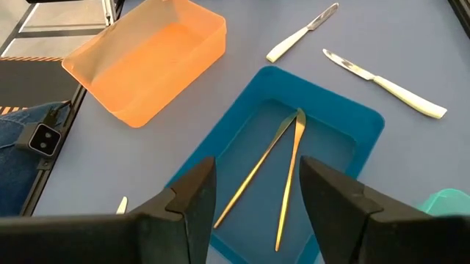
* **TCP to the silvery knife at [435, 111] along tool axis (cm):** 25.2
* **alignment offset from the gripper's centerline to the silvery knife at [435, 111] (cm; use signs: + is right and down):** 29.9, 4.4
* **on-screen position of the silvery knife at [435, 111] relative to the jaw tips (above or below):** above
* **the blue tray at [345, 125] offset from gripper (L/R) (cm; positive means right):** 16.0
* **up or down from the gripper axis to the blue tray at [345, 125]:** down
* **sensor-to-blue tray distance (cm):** 35.9
